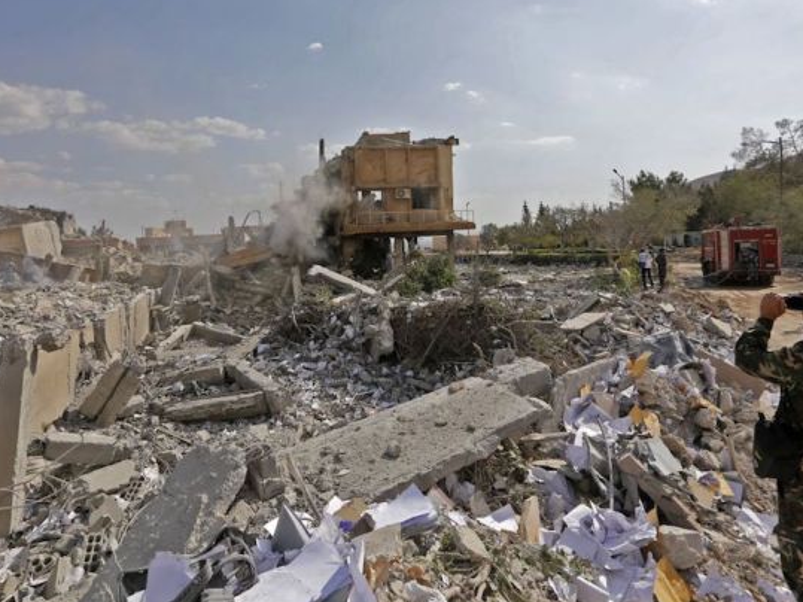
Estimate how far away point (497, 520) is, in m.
3.316
